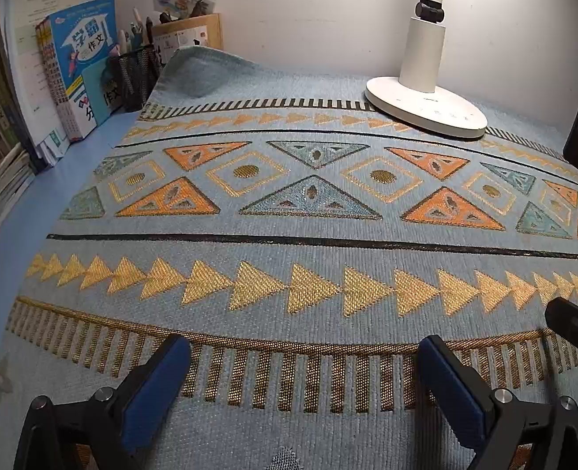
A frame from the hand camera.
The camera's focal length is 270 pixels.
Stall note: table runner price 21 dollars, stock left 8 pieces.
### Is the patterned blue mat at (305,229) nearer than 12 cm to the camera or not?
no

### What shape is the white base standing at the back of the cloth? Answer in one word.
Round

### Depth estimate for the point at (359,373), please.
9.7 cm

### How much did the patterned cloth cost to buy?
Can't tell from the photo.

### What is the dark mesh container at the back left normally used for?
It is normally used to hold pens and other writing tools.

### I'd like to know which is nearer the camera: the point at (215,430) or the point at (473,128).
the point at (215,430)

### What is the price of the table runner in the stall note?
21 dollars

